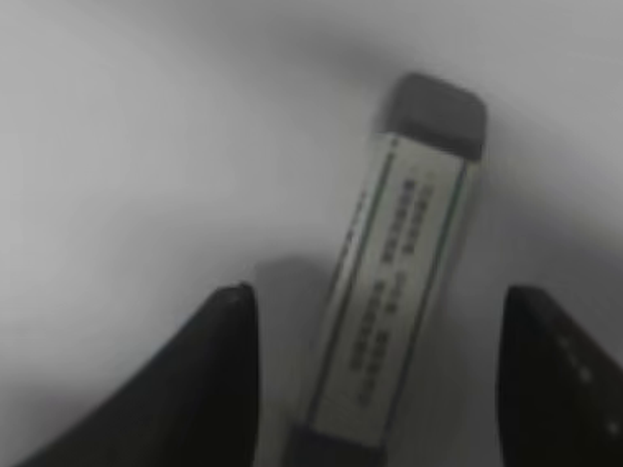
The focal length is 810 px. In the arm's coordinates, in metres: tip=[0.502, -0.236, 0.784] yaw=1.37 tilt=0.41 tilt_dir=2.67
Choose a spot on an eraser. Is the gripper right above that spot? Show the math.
Eraser: pixel (392, 286)
Going straight down, the gripper lands at: (374, 337)
Gap right in the picture ~ 0.003 m
Gap up in the picture ~ 0.008 m
Picture right, in the arm's axes = (cos(yaw), sin(yaw)) = (cos(1.37), sin(1.37)) = (0.199, 0.980)
Picture up, in the arm's axes = (-sin(yaw), cos(yaw)) = (-0.980, 0.199)
Move = gap right * picture right + gap up * picture up = 0.003 * (0.199, 0.980) + 0.008 * (-0.980, 0.199) = (-0.007, 0.005) m
Goal = tip + move = (0.502, -0.236) + (-0.007, 0.005) = (0.495, -0.231) m
Distance to move = sqrt((-0.007)**2 + 0.005**2) = 0.009 m
Lined up (within 0.02 m)? 0.009 < 0.02, so yes
